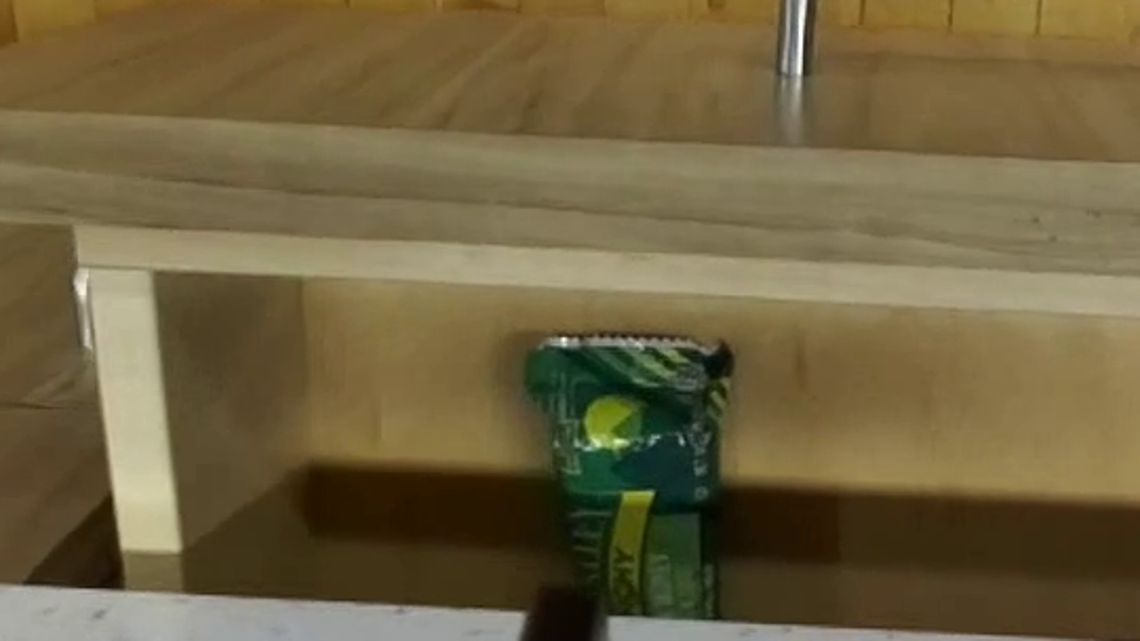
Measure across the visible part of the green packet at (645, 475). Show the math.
Actual span ~ 4.0 cm
Edge pixels: (553, 471), (717, 479)
Span in pixels = sqrt((717 - 553)**2 + (479 - 471)**2) = 164 px
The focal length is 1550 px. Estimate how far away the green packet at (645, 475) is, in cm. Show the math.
Distance = focal length * actual span / span in pixels = 1550 * 4.0 / 164 = 37.8 cm
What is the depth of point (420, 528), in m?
0.395
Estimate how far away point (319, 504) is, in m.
0.384
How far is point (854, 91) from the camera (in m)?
0.323
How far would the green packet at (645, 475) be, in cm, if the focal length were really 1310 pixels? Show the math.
Distance = focal length * actual span / span in pixels = 1310 * 4.0 / 164 = 32.0 cm
